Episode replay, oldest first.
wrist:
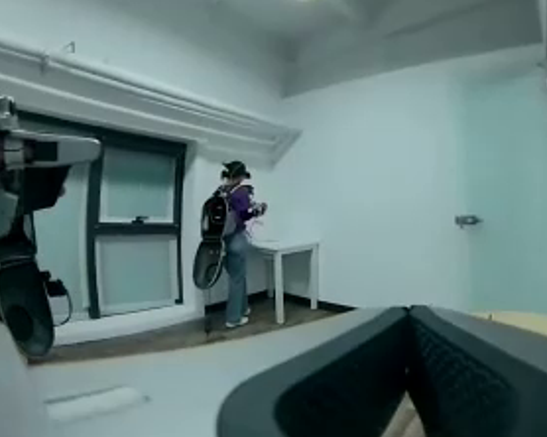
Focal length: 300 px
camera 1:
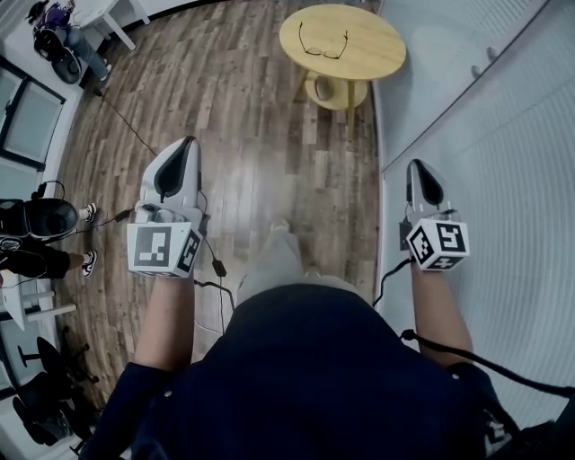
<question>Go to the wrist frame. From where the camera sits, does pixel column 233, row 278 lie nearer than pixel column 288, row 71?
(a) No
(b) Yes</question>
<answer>(b) Yes</answer>
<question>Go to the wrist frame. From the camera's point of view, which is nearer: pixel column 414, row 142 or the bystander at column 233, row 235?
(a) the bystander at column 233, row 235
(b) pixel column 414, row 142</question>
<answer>(b) pixel column 414, row 142</answer>
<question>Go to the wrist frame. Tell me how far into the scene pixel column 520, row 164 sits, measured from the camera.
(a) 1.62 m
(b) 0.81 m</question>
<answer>(a) 1.62 m</answer>
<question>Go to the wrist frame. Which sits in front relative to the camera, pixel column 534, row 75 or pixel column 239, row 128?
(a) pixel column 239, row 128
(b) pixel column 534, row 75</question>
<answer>(b) pixel column 534, row 75</answer>
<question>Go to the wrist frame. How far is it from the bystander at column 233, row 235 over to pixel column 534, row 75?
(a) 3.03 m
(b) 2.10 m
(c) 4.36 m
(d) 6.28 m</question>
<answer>(a) 3.03 m</answer>
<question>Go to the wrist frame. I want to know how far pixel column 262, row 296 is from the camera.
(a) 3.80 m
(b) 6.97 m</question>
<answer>(a) 3.80 m</answer>
